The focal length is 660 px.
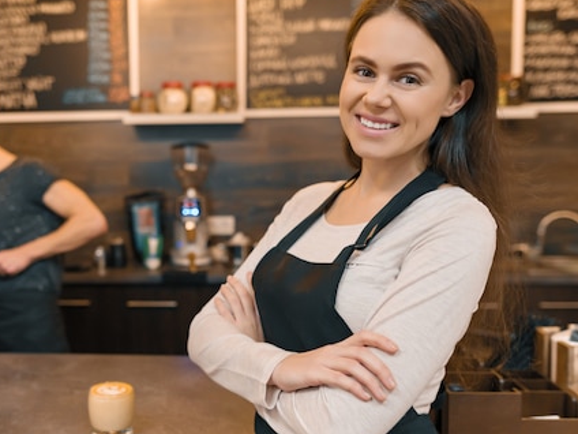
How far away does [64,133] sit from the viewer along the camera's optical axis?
12.7 feet

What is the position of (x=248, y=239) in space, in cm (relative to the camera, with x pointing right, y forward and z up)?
(-23, 379, -13)

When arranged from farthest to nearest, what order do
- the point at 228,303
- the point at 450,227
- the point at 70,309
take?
the point at 70,309 → the point at 228,303 → the point at 450,227

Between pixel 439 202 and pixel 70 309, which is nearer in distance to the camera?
pixel 439 202

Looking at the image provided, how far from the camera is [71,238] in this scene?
8.36 feet

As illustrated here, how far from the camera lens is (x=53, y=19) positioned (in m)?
3.77

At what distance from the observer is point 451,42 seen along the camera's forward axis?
101 cm

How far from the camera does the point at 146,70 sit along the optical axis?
12.5ft

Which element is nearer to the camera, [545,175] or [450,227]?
[450,227]

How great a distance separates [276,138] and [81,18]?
51.5 inches

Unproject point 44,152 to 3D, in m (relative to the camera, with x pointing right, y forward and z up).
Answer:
(-1.46, 3.89, 0.39)

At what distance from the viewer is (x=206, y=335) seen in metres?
1.13

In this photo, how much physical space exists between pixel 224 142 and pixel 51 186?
4.76 ft

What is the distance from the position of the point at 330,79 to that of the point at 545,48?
3.88ft

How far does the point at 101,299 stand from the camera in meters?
3.38

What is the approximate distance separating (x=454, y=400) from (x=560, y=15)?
3096 mm

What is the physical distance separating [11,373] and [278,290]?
0.92m

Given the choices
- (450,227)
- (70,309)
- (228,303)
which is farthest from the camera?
(70,309)

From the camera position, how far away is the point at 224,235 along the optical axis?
3.90m

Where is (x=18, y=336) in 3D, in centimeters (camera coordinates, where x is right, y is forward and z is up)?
(-105, 251, -46)

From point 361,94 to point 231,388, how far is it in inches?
20.0

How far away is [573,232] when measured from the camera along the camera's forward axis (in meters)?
3.81

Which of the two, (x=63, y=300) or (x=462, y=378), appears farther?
(x=63, y=300)
